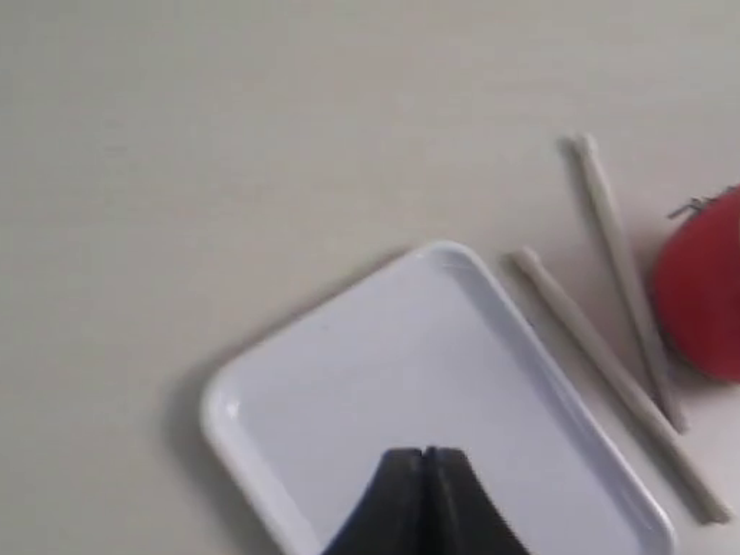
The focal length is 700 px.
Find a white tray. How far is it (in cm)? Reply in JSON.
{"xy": [420, 357], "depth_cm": 42.5}
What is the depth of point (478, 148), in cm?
49.1
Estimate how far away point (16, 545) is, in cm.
32.6
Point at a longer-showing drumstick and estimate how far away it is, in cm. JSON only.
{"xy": [710, 509], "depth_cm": 46.2}
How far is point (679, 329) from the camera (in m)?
0.467
